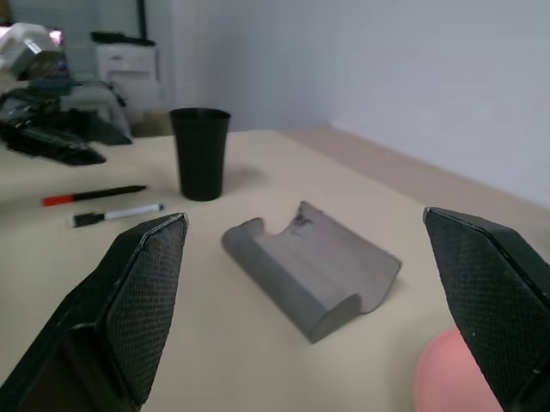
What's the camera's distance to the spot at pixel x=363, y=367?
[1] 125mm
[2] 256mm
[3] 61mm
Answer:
[2] 256mm
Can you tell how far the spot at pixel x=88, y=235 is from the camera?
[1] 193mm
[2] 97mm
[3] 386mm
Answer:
[3] 386mm
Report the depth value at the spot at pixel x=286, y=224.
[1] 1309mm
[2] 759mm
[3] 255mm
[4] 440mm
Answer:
[4] 440mm
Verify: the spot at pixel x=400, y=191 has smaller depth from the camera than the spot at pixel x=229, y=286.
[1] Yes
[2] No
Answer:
[2] No
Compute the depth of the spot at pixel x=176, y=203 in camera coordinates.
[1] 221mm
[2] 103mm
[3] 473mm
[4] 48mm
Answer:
[3] 473mm
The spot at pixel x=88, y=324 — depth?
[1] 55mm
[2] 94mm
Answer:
[1] 55mm
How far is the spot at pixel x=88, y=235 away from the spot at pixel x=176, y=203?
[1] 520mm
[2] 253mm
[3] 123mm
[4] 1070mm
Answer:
[3] 123mm
